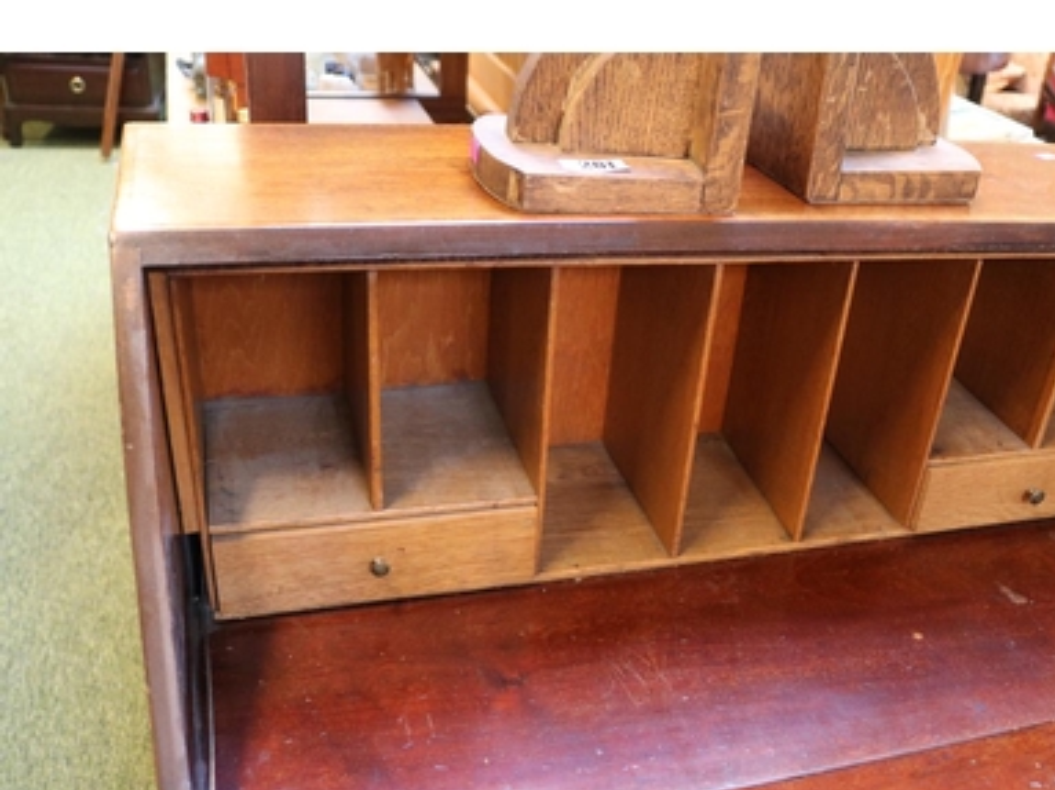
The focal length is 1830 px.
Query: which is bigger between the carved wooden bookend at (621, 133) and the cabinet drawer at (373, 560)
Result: the cabinet drawer
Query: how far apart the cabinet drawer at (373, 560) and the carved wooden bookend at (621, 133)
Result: 301 millimeters
